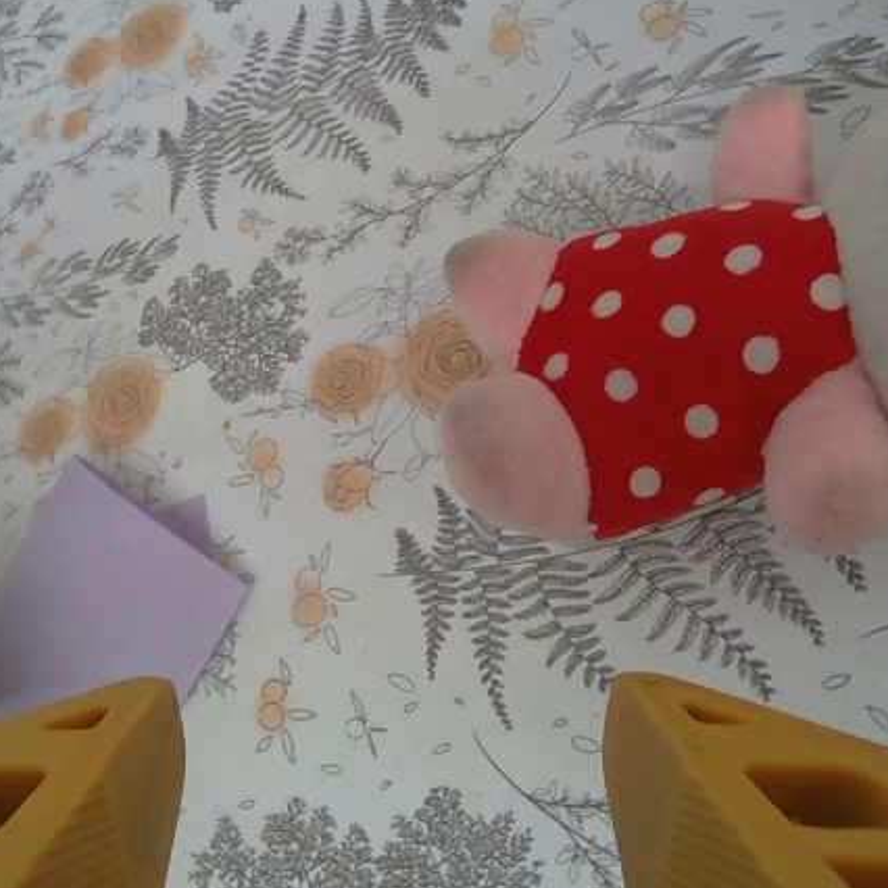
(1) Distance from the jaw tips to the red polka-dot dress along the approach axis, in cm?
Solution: 10.7 cm
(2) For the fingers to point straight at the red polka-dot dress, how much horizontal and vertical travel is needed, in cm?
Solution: right by 6.6 cm, up by 0.1 cm
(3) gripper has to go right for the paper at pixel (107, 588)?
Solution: no
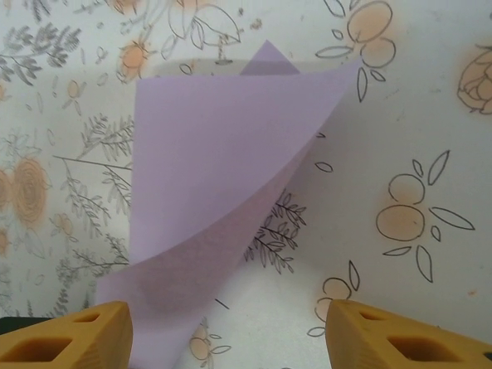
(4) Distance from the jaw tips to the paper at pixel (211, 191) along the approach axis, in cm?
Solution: 4.9 cm
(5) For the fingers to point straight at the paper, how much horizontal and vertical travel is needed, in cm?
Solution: left by 0.7 cm, up by 1.7 cm
